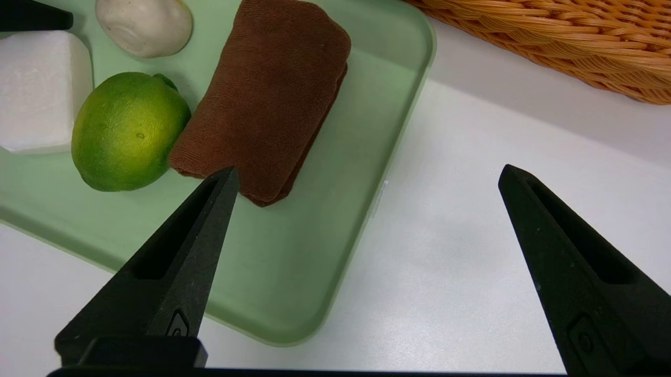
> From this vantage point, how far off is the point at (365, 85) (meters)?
0.262 m.
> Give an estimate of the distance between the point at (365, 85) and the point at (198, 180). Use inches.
5.8 in.
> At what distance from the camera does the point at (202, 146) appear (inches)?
8.1 in.
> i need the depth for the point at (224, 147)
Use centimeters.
20.4 cm.
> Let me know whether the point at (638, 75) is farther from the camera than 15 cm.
Yes.
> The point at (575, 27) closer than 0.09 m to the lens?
No.
